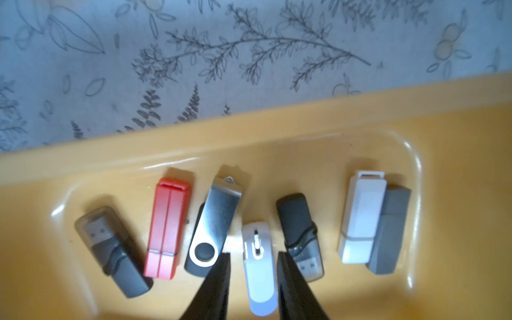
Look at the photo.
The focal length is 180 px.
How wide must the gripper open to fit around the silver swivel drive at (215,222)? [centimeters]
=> 2
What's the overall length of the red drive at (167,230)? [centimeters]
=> 6
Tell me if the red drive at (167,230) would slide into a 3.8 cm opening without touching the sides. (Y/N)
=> Y
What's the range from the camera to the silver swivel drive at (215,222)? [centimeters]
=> 10
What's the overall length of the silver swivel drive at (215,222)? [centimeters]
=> 6
